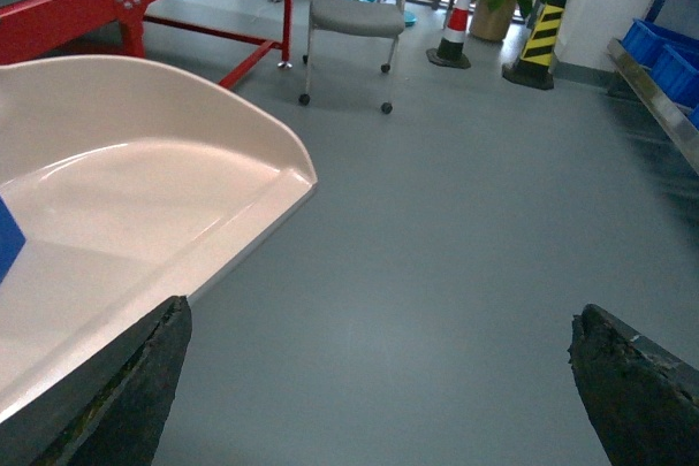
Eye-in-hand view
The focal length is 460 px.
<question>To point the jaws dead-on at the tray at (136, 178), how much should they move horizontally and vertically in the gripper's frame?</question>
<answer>Left by 0.14m, down by 0.06m</answer>
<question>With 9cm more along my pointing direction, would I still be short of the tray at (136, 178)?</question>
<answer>Yes</answer>
